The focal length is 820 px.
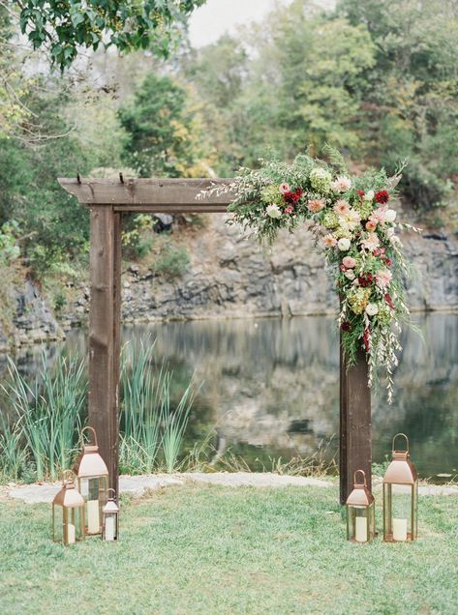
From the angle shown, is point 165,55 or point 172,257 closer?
point 165,55

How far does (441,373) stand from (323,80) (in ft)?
65.0

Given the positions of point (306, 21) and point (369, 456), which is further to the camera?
point (306, 21)

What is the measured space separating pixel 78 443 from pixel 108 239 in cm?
301

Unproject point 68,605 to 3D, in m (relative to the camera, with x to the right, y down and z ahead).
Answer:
(-0.71, 1.32, 3.62)

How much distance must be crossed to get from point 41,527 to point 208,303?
26.8 m

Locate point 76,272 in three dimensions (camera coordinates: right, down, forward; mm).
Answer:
(-4179, -971, 22609)

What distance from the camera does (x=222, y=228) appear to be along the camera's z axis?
3259 centimetres

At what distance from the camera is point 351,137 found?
33.4 m

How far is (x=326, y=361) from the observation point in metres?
18.9

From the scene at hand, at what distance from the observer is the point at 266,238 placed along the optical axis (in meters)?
5.54

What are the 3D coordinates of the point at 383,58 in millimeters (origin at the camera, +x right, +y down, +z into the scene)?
(6645, -10695, 35281)

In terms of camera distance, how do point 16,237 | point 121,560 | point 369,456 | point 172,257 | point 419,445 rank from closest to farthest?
point 121,560, point 369,456, point 419,445, point 16,237, point 172,257

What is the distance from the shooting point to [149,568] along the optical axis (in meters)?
4.17

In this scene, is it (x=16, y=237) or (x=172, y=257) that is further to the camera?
(x=172, y=257)

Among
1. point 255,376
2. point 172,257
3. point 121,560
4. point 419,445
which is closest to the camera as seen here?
point 121,560

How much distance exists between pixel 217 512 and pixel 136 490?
86cm

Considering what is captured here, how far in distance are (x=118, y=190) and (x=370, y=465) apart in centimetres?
242

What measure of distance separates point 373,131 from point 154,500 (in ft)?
103

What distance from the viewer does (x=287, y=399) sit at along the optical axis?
14000 mm

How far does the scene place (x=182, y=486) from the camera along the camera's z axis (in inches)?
246

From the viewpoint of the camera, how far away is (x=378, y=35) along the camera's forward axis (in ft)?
116

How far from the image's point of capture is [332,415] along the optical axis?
12.5 m
